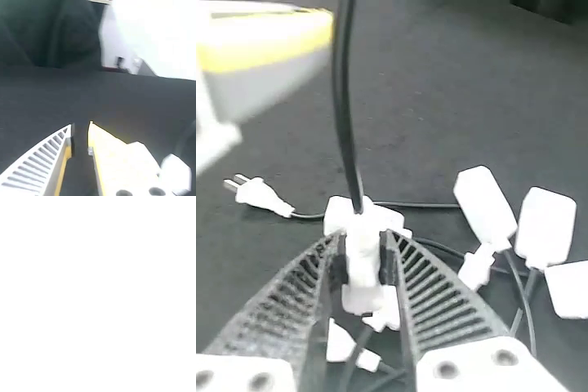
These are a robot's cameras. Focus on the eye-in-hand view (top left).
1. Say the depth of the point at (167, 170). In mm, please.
288 mm
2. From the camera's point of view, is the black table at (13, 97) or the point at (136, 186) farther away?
the black table at (13, 97)
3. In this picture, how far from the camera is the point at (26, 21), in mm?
418 mm
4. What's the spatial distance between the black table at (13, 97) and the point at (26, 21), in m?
0.173 m
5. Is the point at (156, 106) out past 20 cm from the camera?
yes
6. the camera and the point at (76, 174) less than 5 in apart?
no
